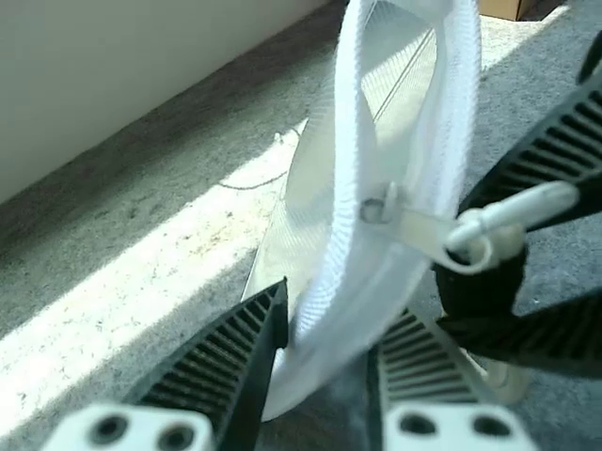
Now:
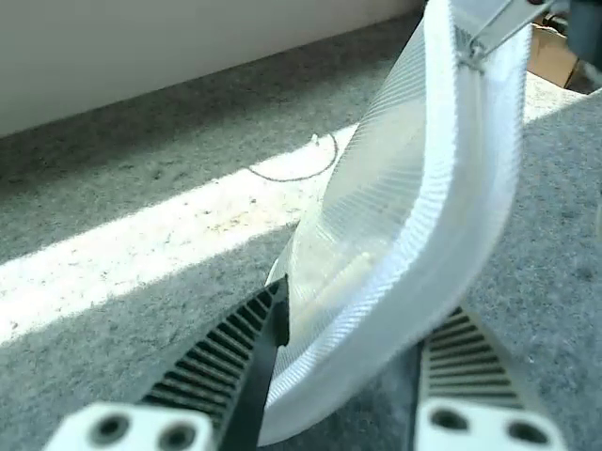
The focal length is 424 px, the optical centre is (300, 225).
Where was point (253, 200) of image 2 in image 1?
[229, 214]
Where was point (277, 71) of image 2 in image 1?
[229, 82]
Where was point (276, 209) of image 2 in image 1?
[253, 217]
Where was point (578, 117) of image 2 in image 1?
[536, 46]
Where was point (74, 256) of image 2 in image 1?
[67, 313]
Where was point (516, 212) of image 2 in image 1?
[492, 157]
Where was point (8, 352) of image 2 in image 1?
[22, 423]
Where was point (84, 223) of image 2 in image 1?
[71, 279]
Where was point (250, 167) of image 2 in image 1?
[221, 182]
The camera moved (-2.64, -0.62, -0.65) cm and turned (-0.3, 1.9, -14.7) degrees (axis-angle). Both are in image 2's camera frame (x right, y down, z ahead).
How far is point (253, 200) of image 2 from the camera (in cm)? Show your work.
Match in image 1: (229, 214)
Lens distortion: small
Corrected for the turn = (229, 214) rotated by (0.3, -1.9, 14.7) degrees = (220, 192)
Parallax in x = 220 - 253 = -33 px
Pixels from centre = 220 - 300 = -80 px
Depth = (focal length * move right - pixels from centre * move ahead) / parallax = (424 * (-2.64) - (-80) * (-0.65)) / (-33) = (-1119.36 - 52) / (-33) = -1171.36 / (-33) = 35.5 cm
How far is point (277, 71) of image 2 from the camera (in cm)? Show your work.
Match in image 1: (229, 82)
Lens distortion: small
Corrected for the turn = (229, 82) rotated by (0.3, -1.9, 14.7) degrees = (254, 64)
Parallax in x = 254 - 277 = -23 px
Pixels from centre = 254 - 300 = -46 px
Depth = (focal length * move right - pixels from centre * move ahead) / parallax = (424 * (-2.64) - (-46) * (-0.65)) / (-23) = (-1119.36 - 29.9) / (-23) = -1149.26 / (-23) = 50.0 cm
